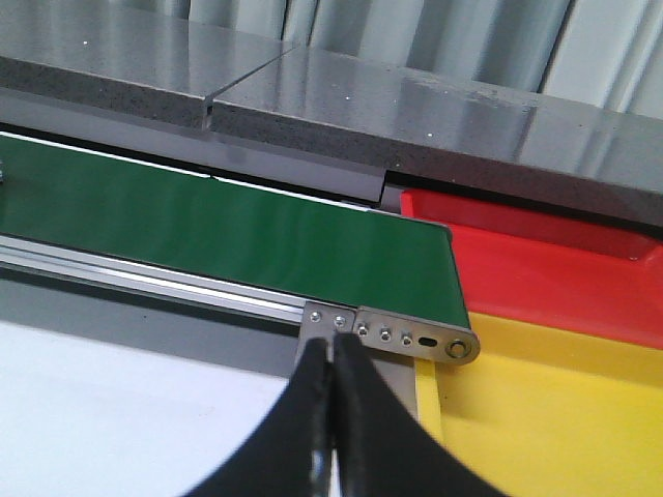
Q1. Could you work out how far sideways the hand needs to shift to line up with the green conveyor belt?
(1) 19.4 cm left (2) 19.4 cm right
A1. 1

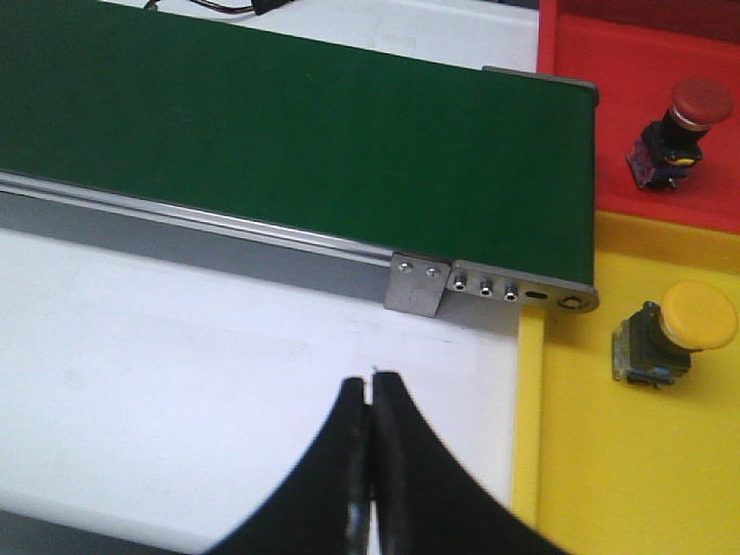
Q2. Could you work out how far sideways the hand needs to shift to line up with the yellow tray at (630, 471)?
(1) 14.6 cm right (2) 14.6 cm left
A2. 1

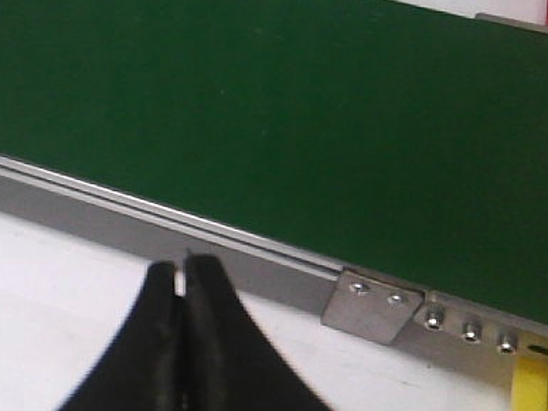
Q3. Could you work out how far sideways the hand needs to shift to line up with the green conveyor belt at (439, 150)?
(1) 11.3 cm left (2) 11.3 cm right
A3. 2

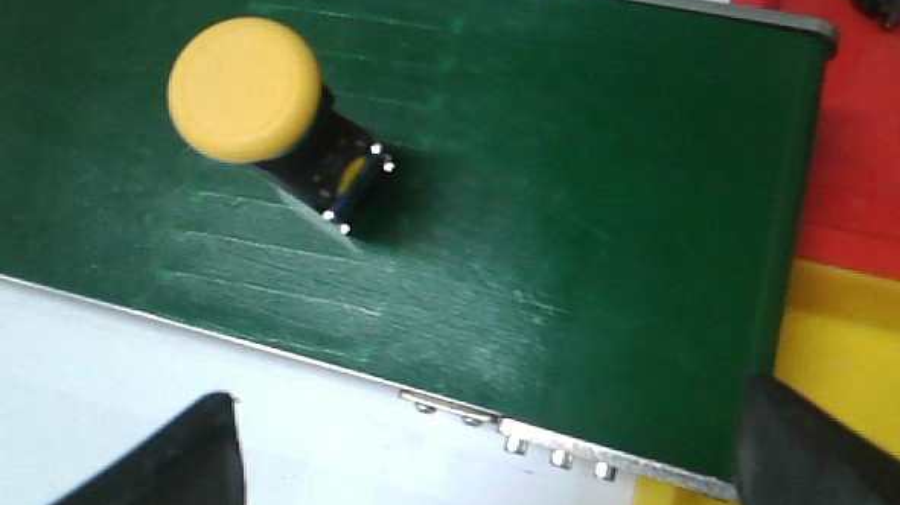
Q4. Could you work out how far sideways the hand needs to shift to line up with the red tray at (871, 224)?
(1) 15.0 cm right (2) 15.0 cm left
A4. 1

